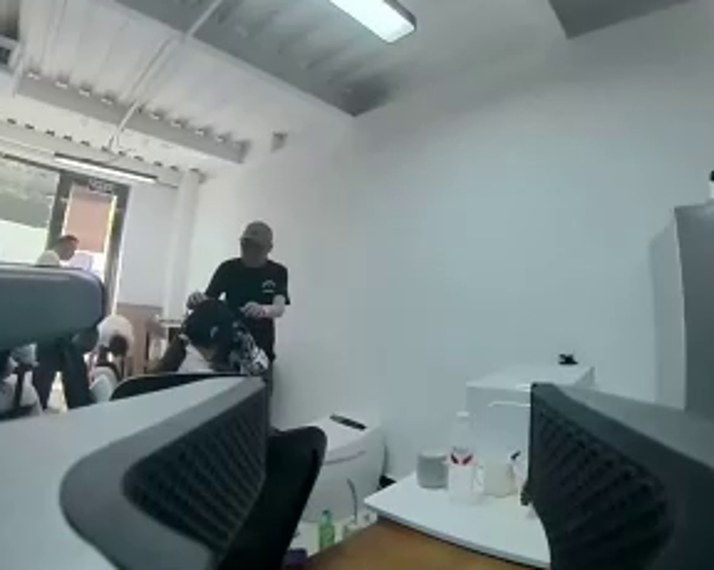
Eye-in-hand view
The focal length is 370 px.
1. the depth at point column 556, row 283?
160.9 cm
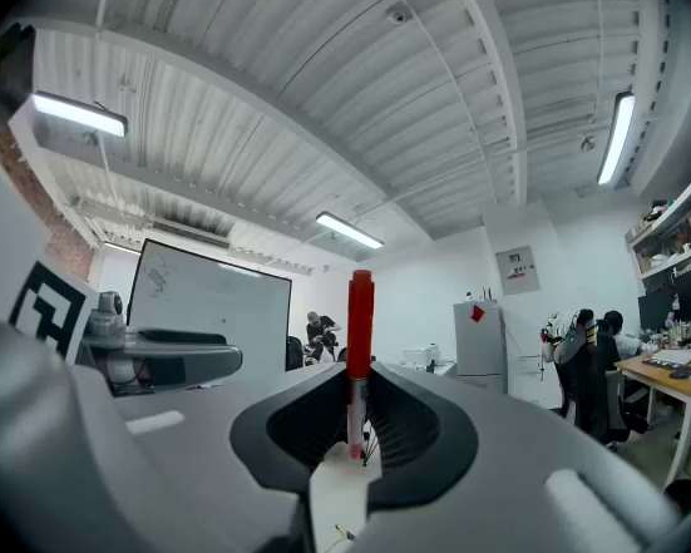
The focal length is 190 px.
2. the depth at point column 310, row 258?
440.8 cm
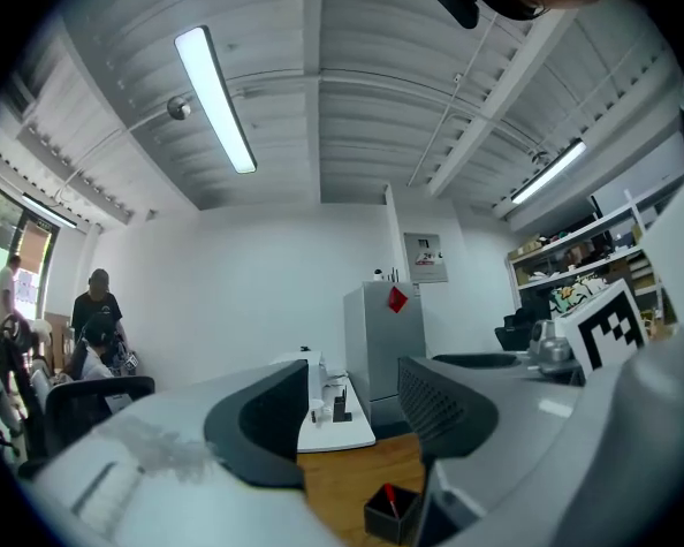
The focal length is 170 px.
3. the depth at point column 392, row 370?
108.2 cm
